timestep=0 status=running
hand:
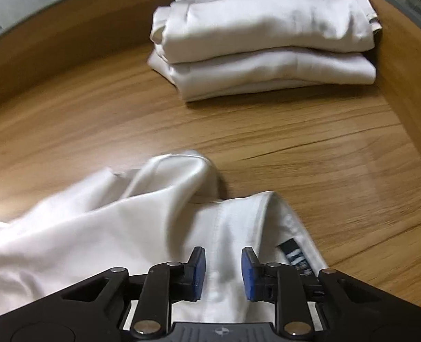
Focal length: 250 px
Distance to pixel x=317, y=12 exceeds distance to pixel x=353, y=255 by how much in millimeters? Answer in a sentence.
Depth difference is 44 mm.

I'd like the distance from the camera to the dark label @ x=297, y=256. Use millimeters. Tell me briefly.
Around 200 mm.

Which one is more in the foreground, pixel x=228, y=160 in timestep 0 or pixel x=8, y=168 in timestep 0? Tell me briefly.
pixel x=228, y=160 in timestep 0

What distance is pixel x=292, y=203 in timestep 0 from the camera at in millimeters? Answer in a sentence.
It's roughly 240 mm from the lens.

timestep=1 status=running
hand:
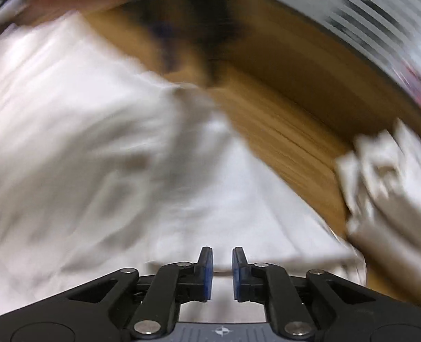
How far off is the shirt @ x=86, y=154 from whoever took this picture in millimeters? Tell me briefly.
Maybe 252 mm.

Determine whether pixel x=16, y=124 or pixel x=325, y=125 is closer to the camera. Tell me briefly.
pixel x=16, y=124

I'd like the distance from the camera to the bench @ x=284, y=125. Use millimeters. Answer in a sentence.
The bench @ x=284, y=125 sits about 381 mm away.

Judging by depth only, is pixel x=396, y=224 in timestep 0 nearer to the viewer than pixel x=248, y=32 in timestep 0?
yep

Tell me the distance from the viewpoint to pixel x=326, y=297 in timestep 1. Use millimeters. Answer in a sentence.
It's 66 mm away.

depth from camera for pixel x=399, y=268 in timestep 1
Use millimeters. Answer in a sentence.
It's 244 mm away.

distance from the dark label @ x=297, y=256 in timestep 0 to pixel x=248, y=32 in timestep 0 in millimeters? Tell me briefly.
Around 230 mm.

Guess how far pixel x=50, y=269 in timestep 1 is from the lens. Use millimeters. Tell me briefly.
178 mm.

